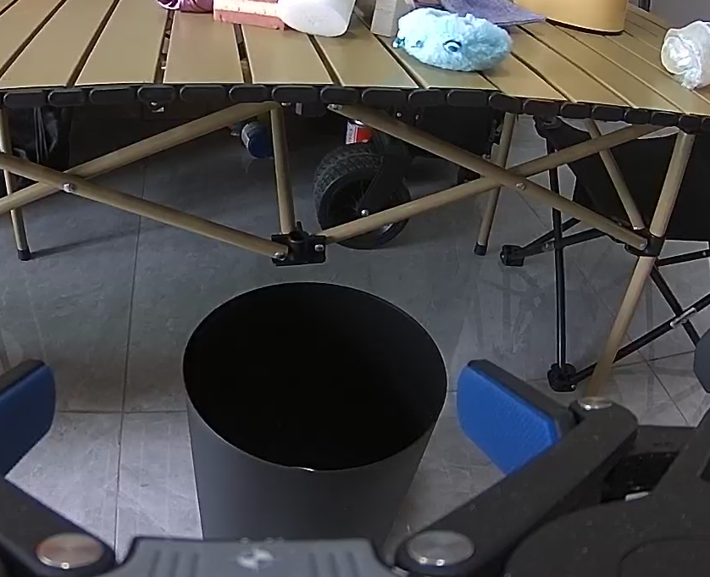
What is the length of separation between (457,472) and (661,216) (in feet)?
1.29

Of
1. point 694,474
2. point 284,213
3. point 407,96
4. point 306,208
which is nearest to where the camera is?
point 694,474

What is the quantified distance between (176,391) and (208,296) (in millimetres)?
210

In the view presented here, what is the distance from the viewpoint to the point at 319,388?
26.16 inches

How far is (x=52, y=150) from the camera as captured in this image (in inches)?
37.43

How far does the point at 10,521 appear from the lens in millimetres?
63

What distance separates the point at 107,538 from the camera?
0.63m

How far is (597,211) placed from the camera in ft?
2.57

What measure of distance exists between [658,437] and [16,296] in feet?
3.32

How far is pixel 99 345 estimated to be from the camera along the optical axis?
869 millimetres

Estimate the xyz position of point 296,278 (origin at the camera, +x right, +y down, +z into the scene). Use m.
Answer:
(-0.098, -0.017, 1.057)

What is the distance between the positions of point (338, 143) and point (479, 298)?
58.4cm

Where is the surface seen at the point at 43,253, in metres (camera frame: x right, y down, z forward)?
(-0.542, -0.052, 1.012)

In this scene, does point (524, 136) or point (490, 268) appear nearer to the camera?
point (490, 268)

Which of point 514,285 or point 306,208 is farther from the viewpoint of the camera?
point 306,208

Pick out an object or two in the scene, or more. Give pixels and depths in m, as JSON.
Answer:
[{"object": "black cylindrical bin", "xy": [314, 407], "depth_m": 0.682}]

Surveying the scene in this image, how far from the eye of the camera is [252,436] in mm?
680

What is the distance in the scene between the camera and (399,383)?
603 mm
